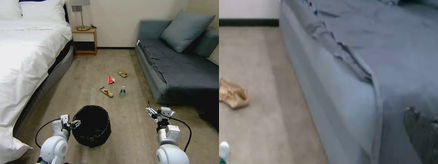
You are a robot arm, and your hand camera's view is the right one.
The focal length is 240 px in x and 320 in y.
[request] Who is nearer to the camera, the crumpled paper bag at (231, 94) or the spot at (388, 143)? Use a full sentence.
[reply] Between the crumpled paper bag at (231, 94) and the spot at (388, 143), the lens is nearest to the spot at (388, 143).
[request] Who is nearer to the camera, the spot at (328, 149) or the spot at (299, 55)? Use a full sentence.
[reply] Between the spot at (328, 149) and the spot at (299, 55), the lens is nearest to the spot at (328, 149).
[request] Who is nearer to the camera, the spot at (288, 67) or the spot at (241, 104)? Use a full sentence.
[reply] Between the spot at (288, 67) and the spot at (241, 104), the lens is nearest to the spot at (241, 104).
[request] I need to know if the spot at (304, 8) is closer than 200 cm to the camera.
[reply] Yes.
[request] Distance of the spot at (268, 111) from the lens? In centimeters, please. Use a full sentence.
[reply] In camera coordinates, the spot at (268, 111) has a depth of 101.0 cm.
